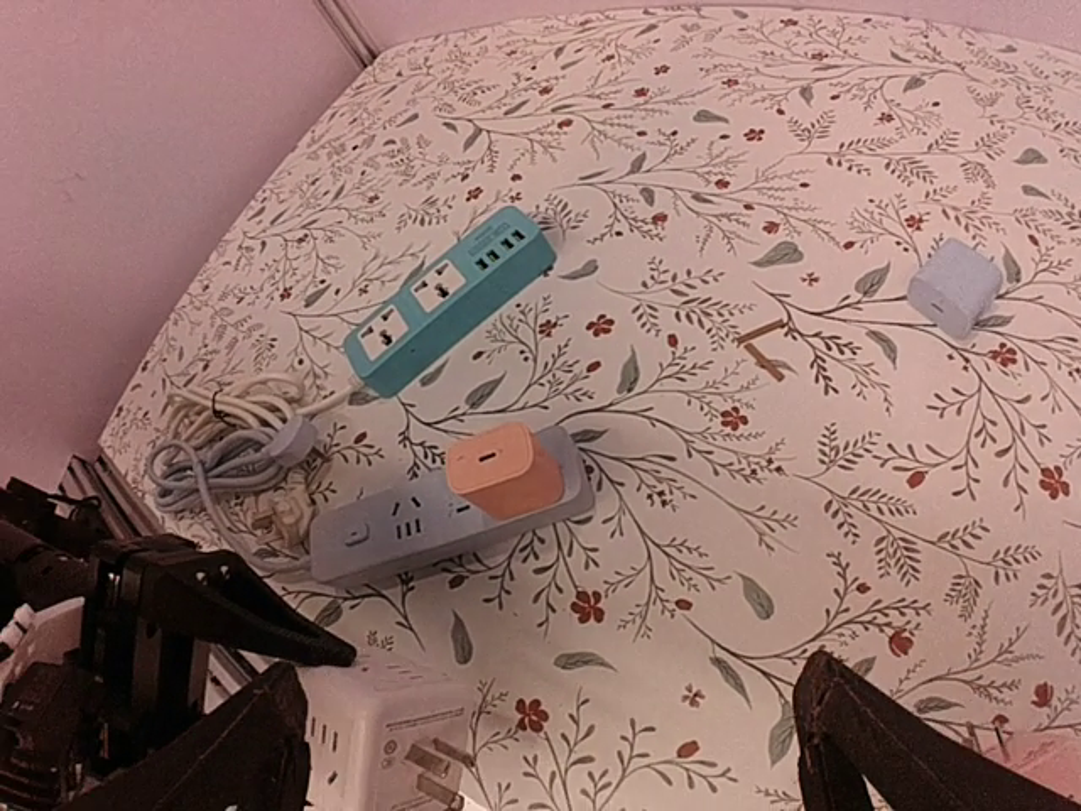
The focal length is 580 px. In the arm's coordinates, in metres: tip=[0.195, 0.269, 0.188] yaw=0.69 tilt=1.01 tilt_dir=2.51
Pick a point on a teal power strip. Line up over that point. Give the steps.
Teal power strip: pixel (445, 303)
Where the gripper would land: (693, 696)
Gap right in the picture ≈ -0.126 m
Gap up in the picture ≈ 0.244 m
Picture right, in the arm's axes = (cos(yaw), sin(yaw)) = (cos(0.69), sin(0.69)) = (0.771, 0.637)
Picture up, in the arm's axes = (-sin(yaw), cos(yaw)) = (-0.637, 0.771)
Move = gap right × picture right + gap up × picture up = -0.126 × (0.771, 0.637) + 0.244 × (-0.637, 0.771) = (-0.253, 0.108) m
Goal = tip + move = (0.195, 0.269) + (-0.253, 0.108) = (-0.058, 0.377) m
Length of the move = √((-0.253)² + 0.108²) = 0.275 m
Lined up already (within 0.02 m)? 0.275 ≥ 0.02, so no
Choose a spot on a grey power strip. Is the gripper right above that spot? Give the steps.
Grey power strip: pixel (414, 524)
Where the gripper would land: (693, 696)
Gap right in the picture ≈ -0.137 m
Gap up in the picture ≈ 0.096 m
Picture right, in the arm's axes = (cos(yaw), sin(yaw)) = (cos(0.69), sin(0.69)) = (0.771, 0.637)
Picture up, in the arm's axes = (-sin(yaw), cos(yaw)) = (-0.637, 0.771)
Move = gap right × picture right + gap up × picture up = -0.137 × (0.771, 0.637) + 0.096 × (-0.637, 0.771) = (-0.167, -0.013) m
Goal = tip + move = (0.195, 0.269) + (-0.167, -0.013) = (0.028, 0.256) m
Length of the move = √((-0.167)² + (-0.013)²) = 0.168 m
Lined up (within 0.02 m)? 0.168 ≥ 0.02, so no
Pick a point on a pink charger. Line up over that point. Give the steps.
Pink charger: pixel (500, 468)
Where the gripper would land: (693, 696)
Gap right in the picture ≈ -0.064 m
Gap up in the picture ≈ 0.101 m
Picture right, in the arm's axes = (cos(yaw), sin(yaw)) = (cos(0.69), sin(0.69)) = (0.771, 0.637)
Picture up, in the arm's axes = (-sin(yaw), cos(yaw)) = (-0.637, 0.771)
Move = gap right × picture right + gap up × picture up = -0.064 × (0.771, 0.637) + 0.101 × (-0.637, 0.771) = (-0.114, 0.037) m
Goal = tip + move = (0.195, 0.269) + (-0.114, 0.037) = (0.081, 0.306) m
Length of the move = √((-0.114)² + 0.037²) = 0.120 m
Lined up already (within 0.02 m)? 0.120 ≥ 0.02, so no
